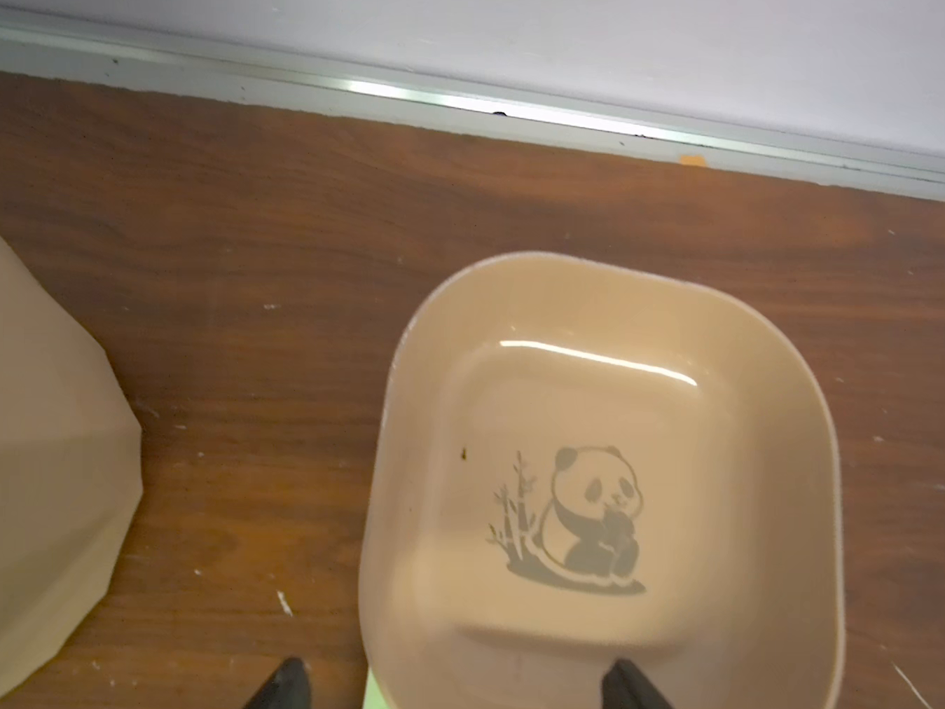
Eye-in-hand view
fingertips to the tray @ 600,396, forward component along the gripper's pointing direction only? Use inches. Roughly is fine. 4in
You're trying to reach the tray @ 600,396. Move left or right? Right
